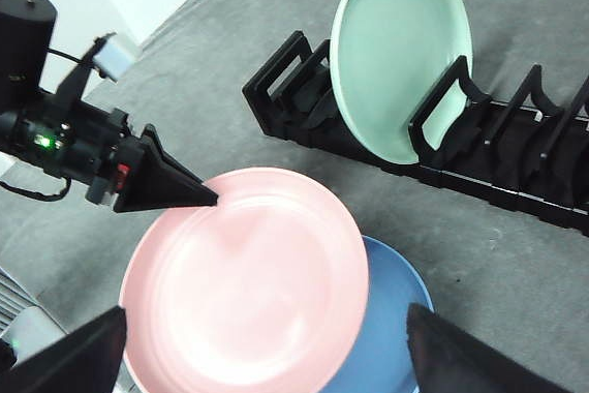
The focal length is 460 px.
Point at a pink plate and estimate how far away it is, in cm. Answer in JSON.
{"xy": [243, 292], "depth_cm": 39.0}
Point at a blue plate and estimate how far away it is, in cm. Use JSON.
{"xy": [372, 391], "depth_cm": 37.1}
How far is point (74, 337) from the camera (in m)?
0.102
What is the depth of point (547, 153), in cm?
36.8
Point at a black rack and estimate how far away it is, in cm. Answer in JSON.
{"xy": [514, 155], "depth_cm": 44.0}
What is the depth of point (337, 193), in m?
0.527
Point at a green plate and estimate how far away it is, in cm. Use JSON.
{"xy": [401, 26], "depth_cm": 46.8}
